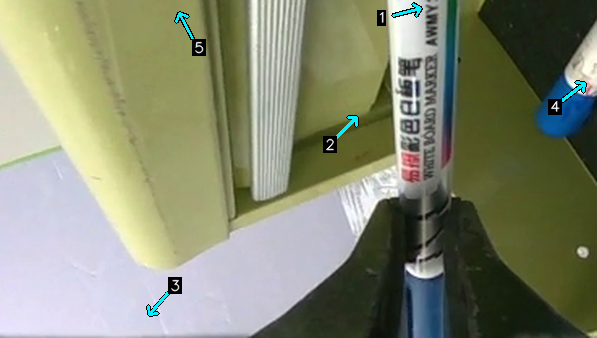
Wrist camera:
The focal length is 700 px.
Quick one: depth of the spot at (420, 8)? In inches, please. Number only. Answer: 3.8
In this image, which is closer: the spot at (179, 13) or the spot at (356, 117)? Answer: spot at (179, 13)
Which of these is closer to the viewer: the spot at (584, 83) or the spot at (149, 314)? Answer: spot at (584, 83)
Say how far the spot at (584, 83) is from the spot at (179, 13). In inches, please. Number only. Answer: 5.5
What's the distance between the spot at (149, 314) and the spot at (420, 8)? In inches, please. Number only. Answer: 29.5
